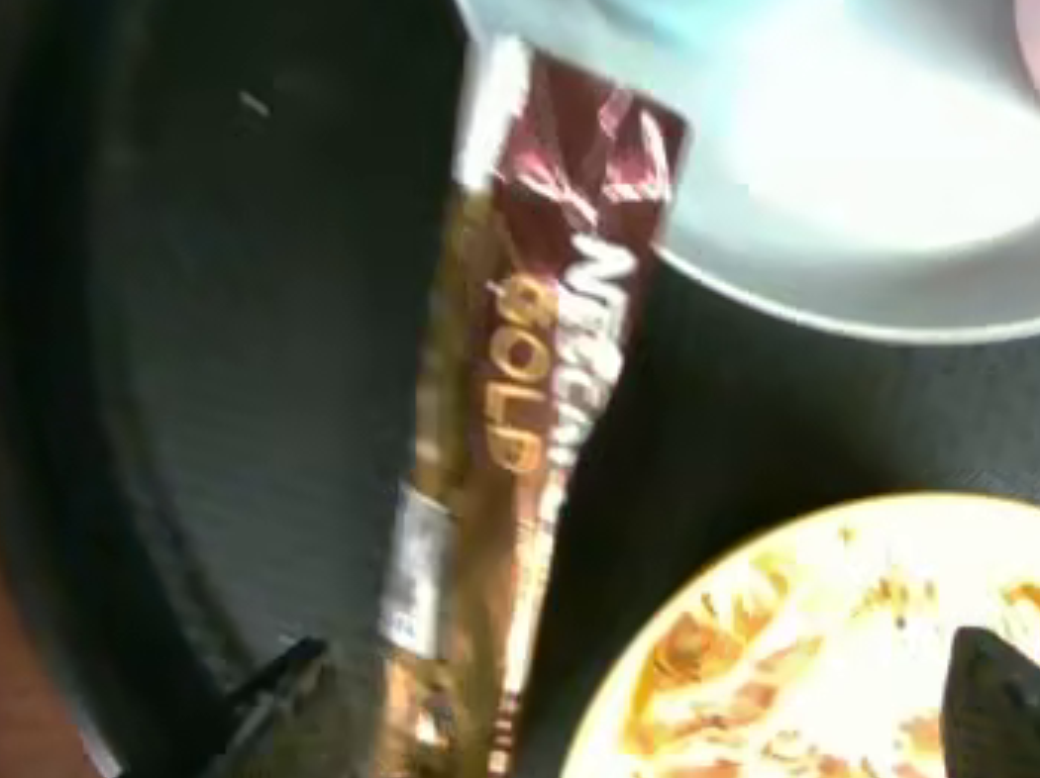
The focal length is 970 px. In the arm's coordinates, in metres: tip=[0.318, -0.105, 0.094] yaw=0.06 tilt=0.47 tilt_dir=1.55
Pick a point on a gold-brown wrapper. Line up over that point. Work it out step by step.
Gold-brown wrapper: pixel (530, 369)
Spot straight below the gripper: (632, 514)
Offset right in the picture ≈ -0.017 m
Offset up in the picture ≈ 0.029 m
Picture right, in the arm's axes = (cos(yaw), sin(yaw)) = (cos(0.06), sin(0.06)) = (0.998, 0.060)
Picture up, in the arm's axes = (-sin(yaw), cos(yaw)) = (-0.060, 0.998)
Move = offset right × picture right + offset up × picture up = -0.017 × (0.998, 0.060) + 0.029 × (-0.060, 0.998) = (-0.019, 0.028) m
Goal = tip + move = (0.318, -0.105) + (-0.019, 0.028) = (0.299, -0.077) m
Distance to move = √((-0.019)² + 0.028²) = 0.034 m
Already lined up (within 0.02 m)? 0.034 ≥ 0.02, so no
